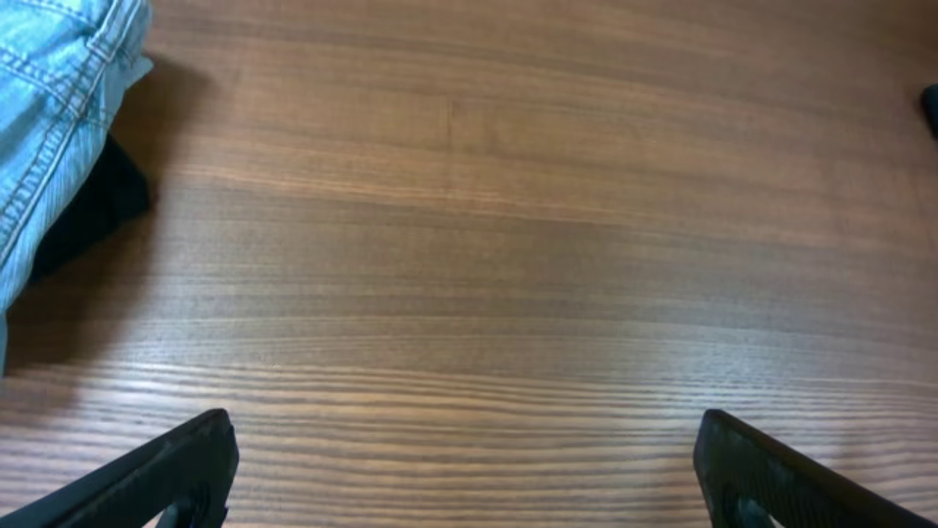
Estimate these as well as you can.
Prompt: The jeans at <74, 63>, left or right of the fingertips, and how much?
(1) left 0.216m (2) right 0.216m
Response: (1) left 0.216m

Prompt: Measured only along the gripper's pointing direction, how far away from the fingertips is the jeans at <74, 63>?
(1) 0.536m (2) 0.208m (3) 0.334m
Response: (2) 0.208m

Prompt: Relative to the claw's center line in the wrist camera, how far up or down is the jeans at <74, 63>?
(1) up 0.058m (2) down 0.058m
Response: (1) up 0.058m

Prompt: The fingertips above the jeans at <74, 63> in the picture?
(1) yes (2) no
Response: (2) no

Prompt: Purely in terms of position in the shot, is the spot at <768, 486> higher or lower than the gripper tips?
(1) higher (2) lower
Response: (2) lower

